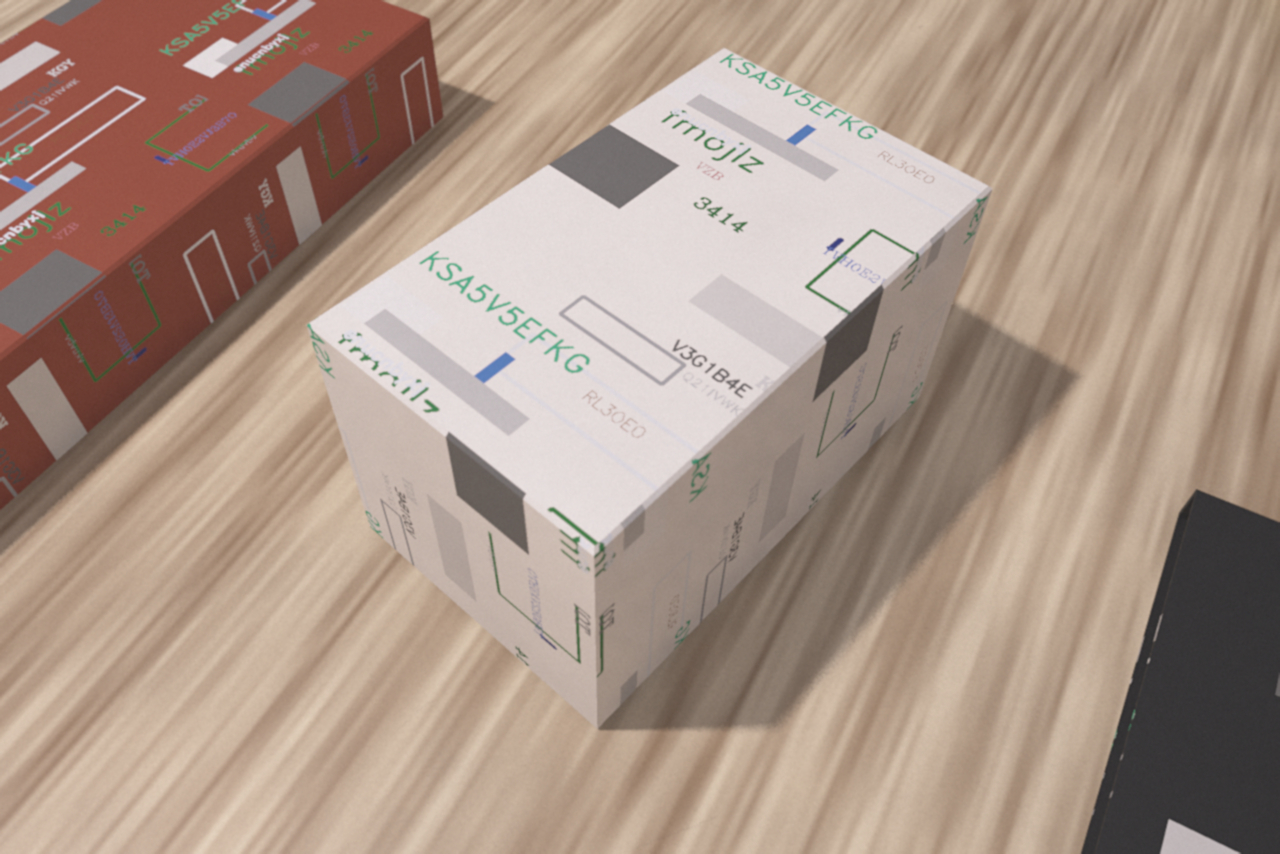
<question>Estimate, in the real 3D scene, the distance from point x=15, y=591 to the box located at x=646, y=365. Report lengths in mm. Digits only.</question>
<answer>150</answer>
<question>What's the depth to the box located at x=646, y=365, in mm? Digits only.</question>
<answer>190</answer>
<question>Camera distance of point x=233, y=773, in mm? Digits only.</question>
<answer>213</answer>
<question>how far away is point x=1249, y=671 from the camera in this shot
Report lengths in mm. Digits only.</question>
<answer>220</answer>
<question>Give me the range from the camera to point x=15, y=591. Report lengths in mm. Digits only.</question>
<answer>236</answer>
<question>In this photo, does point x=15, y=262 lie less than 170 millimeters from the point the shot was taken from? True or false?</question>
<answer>false</answer>
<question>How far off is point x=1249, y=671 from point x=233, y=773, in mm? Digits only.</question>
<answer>201</answer>
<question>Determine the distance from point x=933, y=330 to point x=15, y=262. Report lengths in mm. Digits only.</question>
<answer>206</answer>
